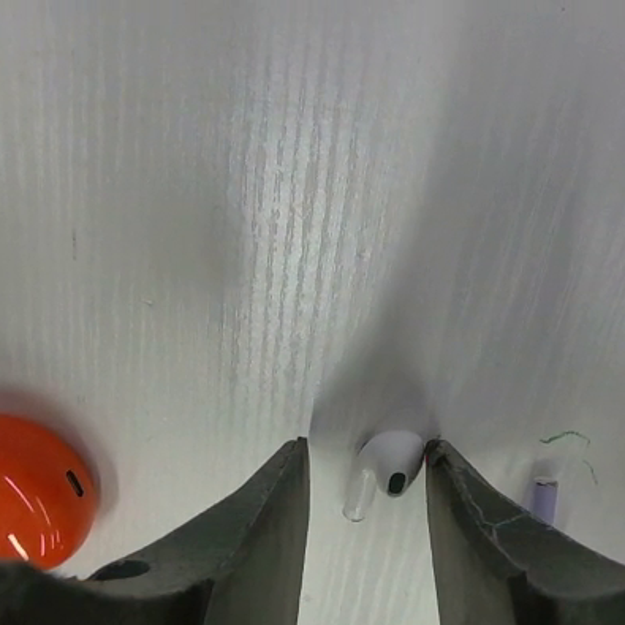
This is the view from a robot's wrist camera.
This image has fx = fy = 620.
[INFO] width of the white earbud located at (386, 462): 1.4 centimeters
